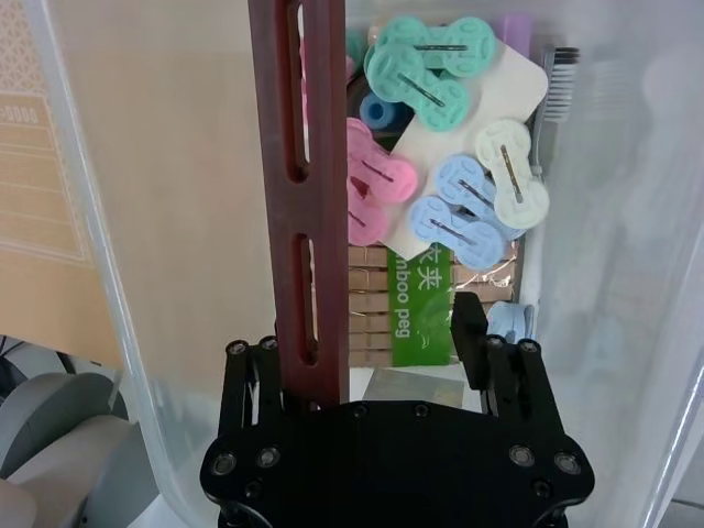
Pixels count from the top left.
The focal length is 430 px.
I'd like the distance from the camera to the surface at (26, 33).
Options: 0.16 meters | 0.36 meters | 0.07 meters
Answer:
0.36 meters
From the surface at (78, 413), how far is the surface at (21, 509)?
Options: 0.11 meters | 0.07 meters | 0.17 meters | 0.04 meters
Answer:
0.17 meters
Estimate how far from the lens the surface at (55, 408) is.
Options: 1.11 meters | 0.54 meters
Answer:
0.54 meters
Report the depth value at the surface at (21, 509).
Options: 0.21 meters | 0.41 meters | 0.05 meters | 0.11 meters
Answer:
0.41 meters
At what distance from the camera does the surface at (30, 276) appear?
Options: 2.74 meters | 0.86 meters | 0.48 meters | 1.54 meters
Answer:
0.48 meters
